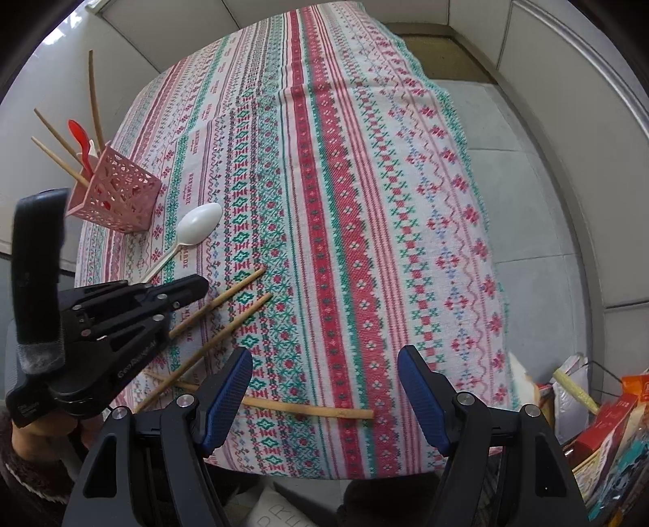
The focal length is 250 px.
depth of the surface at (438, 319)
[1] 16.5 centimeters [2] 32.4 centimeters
[1]
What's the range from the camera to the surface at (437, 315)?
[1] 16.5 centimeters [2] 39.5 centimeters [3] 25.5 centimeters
[1]
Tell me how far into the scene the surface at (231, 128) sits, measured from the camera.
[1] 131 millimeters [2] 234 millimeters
[2]
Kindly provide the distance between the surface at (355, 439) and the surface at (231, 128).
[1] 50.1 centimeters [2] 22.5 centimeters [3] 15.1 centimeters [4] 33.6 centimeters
[4]
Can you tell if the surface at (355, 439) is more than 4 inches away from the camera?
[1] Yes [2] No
[1]
